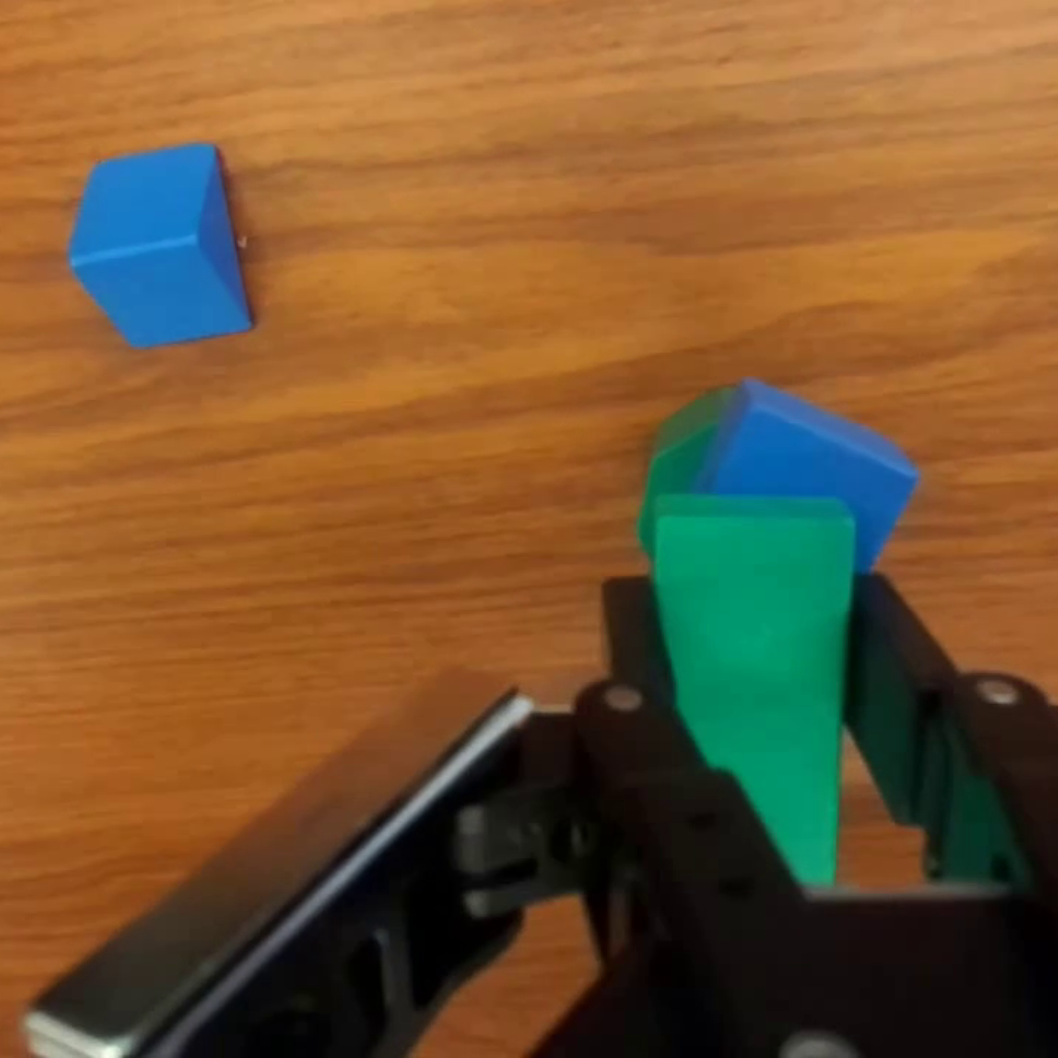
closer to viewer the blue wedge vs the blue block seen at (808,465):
the blue block
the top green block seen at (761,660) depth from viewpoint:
15.9 cm
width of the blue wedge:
3.4 cm
